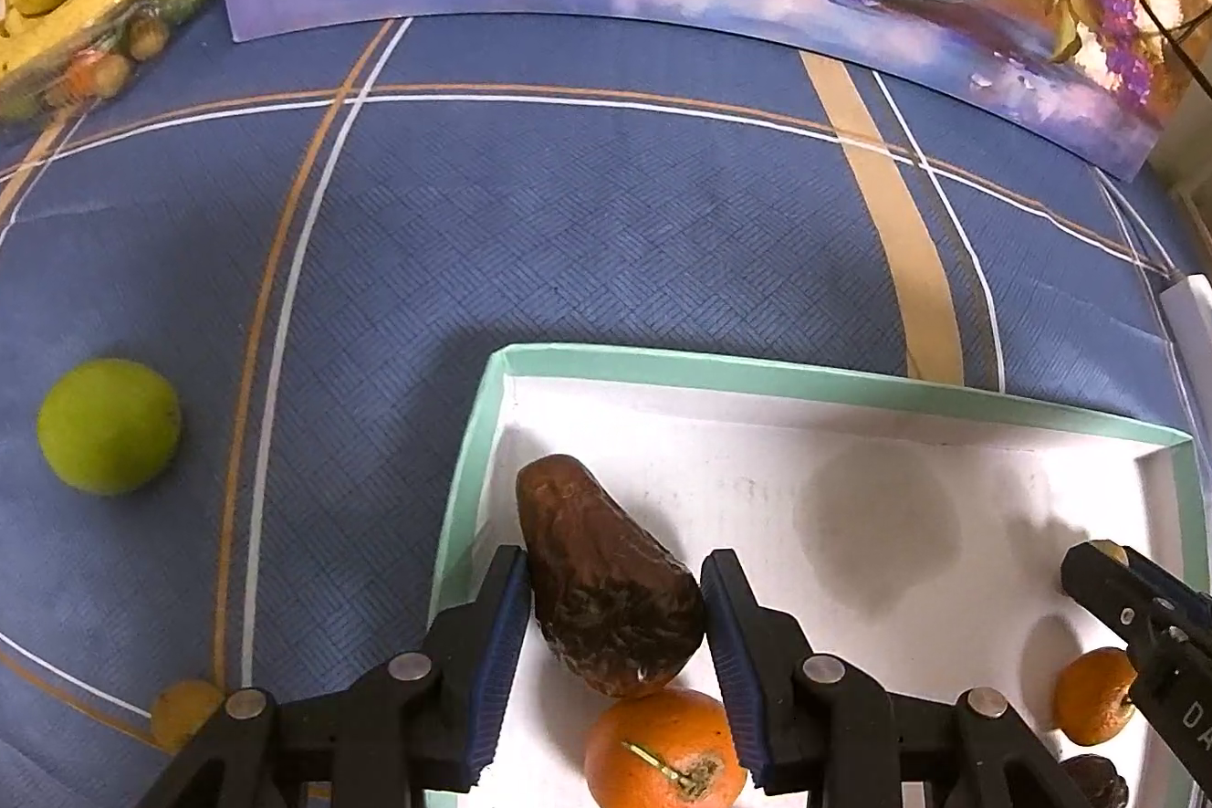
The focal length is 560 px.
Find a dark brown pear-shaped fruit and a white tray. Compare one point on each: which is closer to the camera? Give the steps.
Dark brown pear-shaped fruit: pixel (622, 613), depth ≈ 9.7 cm
White tray: pixel (911, 519), depth ≈ 14.8 cm
Depths: 9.7 < 14.8
Closer: dark brown pear-shaped fruit
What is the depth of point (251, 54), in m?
0.189
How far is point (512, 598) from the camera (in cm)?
9.7
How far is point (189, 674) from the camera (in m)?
0.110
